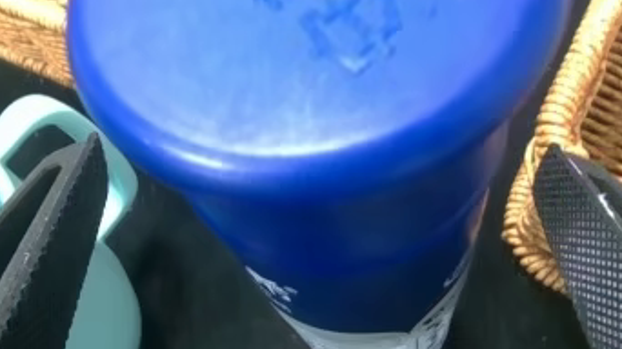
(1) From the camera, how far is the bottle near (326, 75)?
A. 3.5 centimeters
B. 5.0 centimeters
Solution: B
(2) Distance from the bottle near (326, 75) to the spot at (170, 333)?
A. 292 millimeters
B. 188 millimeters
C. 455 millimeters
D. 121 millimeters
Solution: B
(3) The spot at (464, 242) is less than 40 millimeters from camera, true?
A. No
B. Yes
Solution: A
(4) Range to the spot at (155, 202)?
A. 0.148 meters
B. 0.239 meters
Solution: B
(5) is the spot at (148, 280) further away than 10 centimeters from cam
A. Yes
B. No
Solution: A
